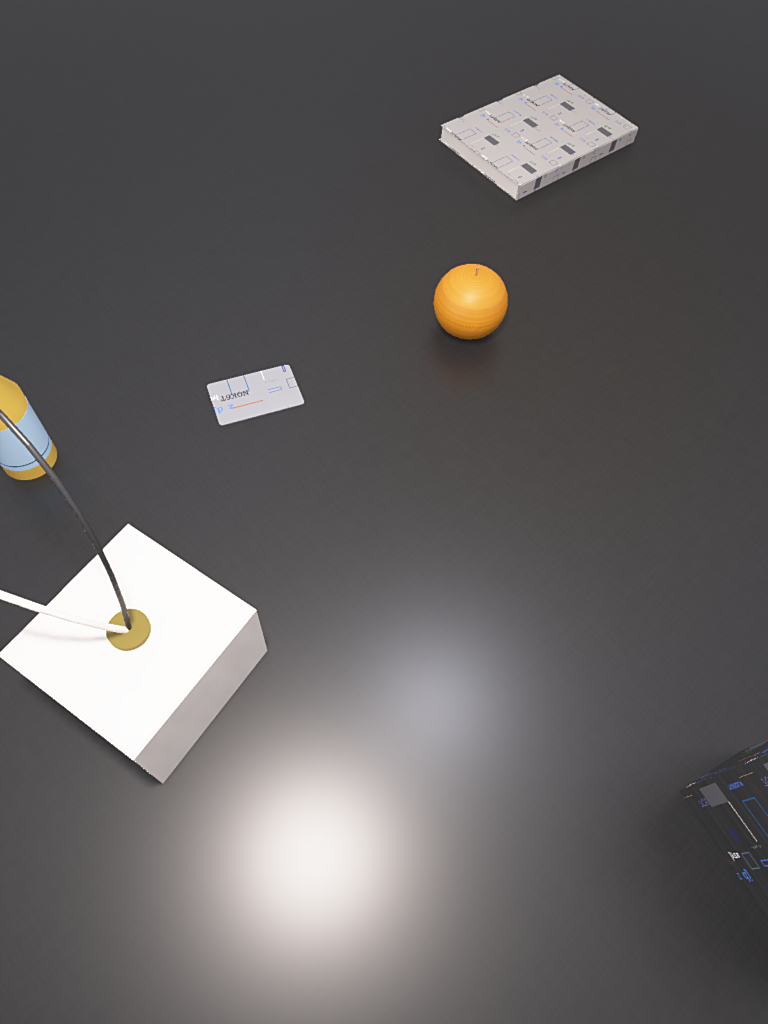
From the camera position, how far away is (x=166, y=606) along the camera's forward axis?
500mm

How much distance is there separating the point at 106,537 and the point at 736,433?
0.61 metres

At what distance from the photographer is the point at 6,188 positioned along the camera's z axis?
33.42 inches

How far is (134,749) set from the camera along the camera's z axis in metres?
0.45

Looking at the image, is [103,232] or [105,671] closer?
[105,671]

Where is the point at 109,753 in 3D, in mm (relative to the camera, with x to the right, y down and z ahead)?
(-206, 181, 534)

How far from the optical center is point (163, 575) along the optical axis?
1.678 feet

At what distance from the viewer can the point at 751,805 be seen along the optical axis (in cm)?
46.4

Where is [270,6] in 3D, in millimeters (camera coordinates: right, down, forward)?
(-174, -775, 1091)

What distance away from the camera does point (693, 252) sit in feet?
2.80

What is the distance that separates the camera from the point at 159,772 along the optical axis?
0.50 metres

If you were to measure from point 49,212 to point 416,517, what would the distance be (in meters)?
0.58

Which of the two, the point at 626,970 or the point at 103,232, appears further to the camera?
the point at 103,232

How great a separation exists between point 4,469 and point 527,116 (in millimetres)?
783

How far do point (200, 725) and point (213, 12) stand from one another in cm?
107.0

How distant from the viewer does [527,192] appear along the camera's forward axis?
0.89m

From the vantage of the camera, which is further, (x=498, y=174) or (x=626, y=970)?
(x=498, y=174)
